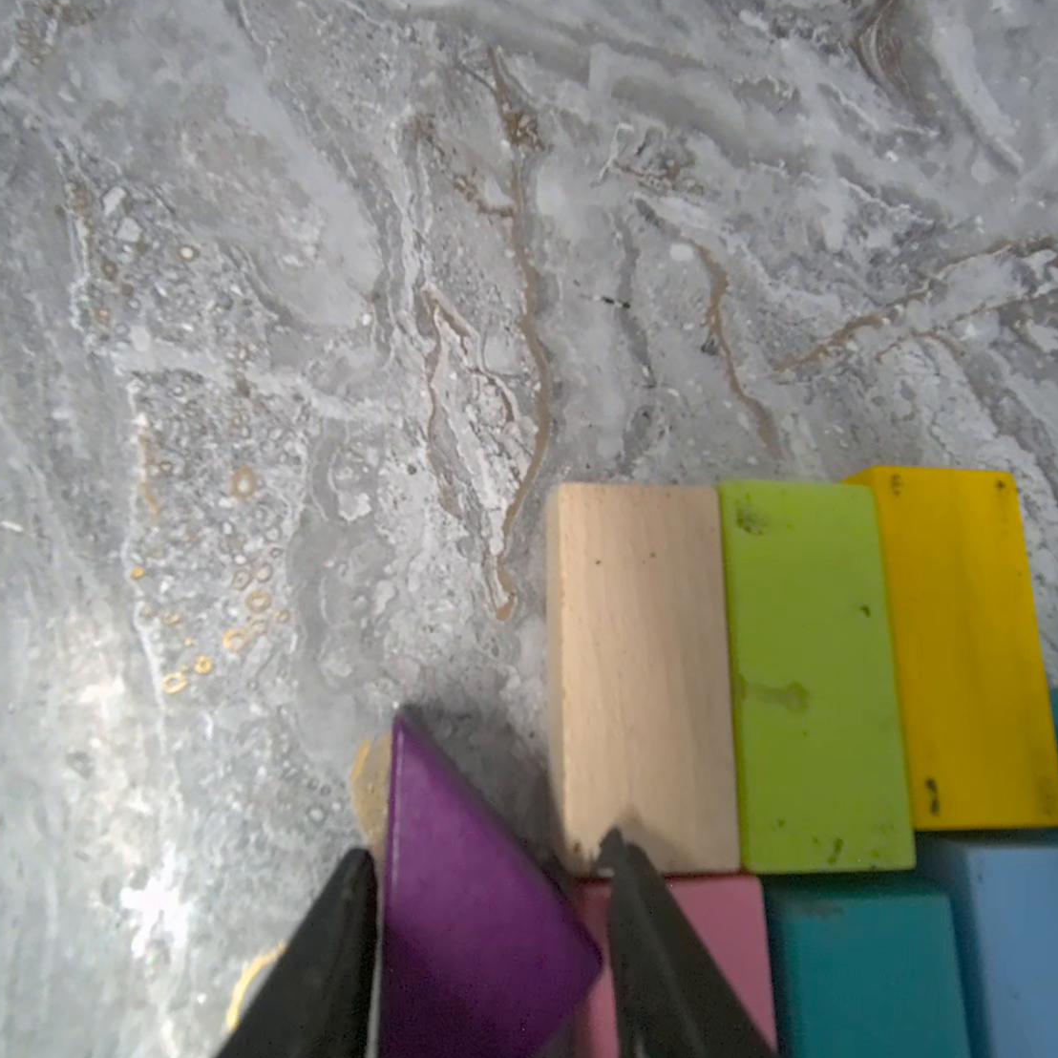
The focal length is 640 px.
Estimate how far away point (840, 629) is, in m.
0.111
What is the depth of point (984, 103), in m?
0.157
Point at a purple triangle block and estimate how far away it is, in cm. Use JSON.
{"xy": [492, 965], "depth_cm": 8.4}
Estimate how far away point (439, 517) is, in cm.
12.1
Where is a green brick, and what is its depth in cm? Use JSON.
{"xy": [823, 782], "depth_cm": 10.6}
